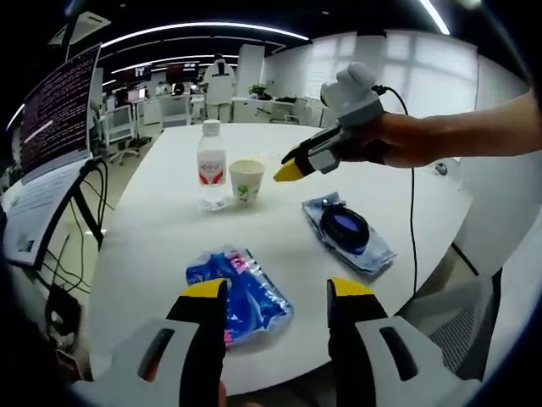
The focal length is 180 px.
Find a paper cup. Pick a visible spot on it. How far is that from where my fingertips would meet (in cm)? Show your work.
Where the fingertips would meet: pixel (273, 272), depth ~ 12.4 cm
Paper cup: pixel (246, 194), depth ~ 36.2 cm
Forward = object depth - fingertip depth = 36.2 - 12.4 = 23.8 cm
Right of the fingertips ~ -6.1 cm
Down from the fingertips ~ -6.8 cm
Distance = sqrt(forward**2 + right**2 + down**2) = sqrt(23.8**2 + (-6.1)**2 + (-6.8)**2) = 25.5 cm
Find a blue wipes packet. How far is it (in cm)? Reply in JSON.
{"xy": [258, 309], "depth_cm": 19.0}
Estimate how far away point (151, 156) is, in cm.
53.8
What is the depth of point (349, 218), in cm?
37.1
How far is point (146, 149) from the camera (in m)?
2.43
